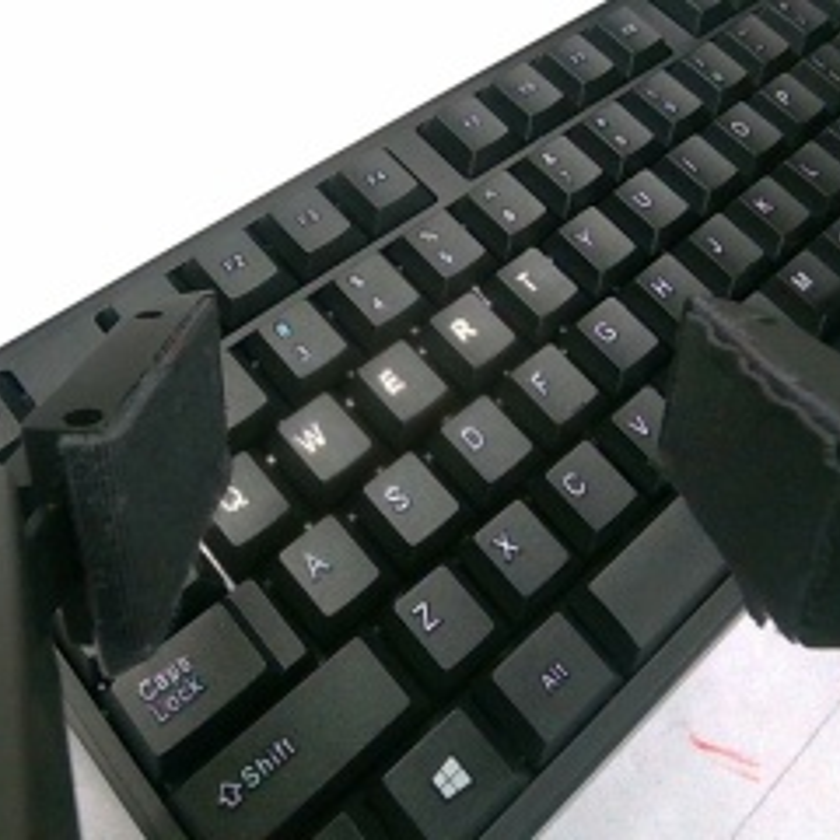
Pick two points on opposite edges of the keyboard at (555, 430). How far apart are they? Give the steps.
Physical size ≈ 12.9 cm
Endpoints: (379, 133), (691, 660)
Apparent size = √((691 - 379)² + (660 - 133)²) = 612 px
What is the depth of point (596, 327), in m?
0.156
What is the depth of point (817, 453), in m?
0.074
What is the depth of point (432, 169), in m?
0.173
